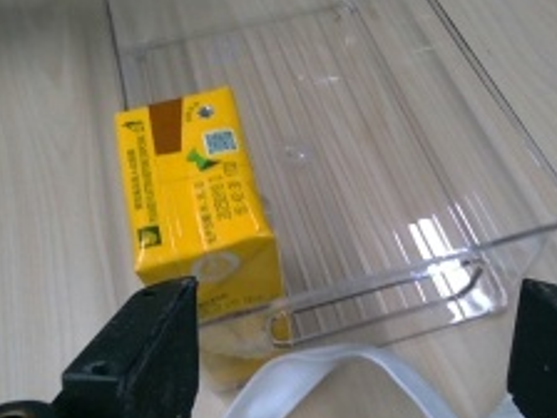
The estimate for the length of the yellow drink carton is 3 in.
